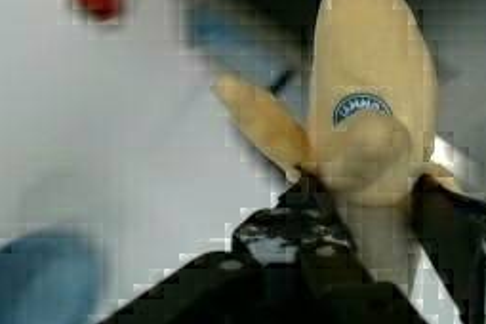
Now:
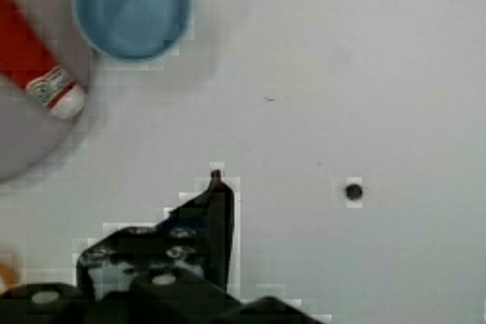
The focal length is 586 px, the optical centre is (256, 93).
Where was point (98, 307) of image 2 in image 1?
on the gripper
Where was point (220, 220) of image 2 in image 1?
on the gripper
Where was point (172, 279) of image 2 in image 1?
on the gripper
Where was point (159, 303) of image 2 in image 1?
on the gripper
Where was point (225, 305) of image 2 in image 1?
on the gripper
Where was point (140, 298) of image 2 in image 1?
on the gripper
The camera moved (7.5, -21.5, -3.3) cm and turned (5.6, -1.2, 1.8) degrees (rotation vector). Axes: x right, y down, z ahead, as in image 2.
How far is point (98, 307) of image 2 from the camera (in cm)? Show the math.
In image 1: it moves with the camera, so can't triangulate
Depth ≈ 9.8 cm
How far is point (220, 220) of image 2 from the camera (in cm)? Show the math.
In image 1: it moves with the camera, so can't triangulate
Depth ≈ 13.1 cm
